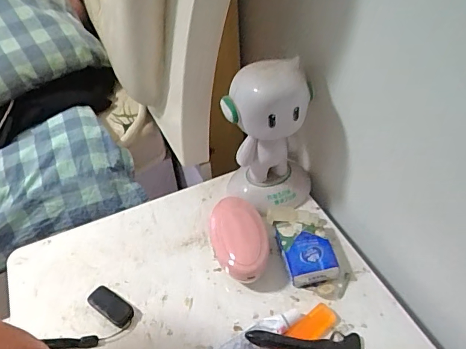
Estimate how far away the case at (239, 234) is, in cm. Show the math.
Endpoints: (225, 197), (254, 281)
Physical span ≈ 10.4 cm
Span in the image = sqrt((254 - 225)^2 + (281 - 197)^2) = 89 px
Focal length ≈ 420 px
Depth = focal length * physical span / span in the image = 420 * 10.4 / 89 = 49.1 cm
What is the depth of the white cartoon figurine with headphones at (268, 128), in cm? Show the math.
Endpoints: (260, 60), (273, 207)
Physical span ≈ 17.8 cm
Span in the image = sqrt((273 - 260)^2 + (207 - 60)^2) = 148 px
Depth = focal length * physical span / span in the image = 420 * 17.8 / 148 = 50.5 cm
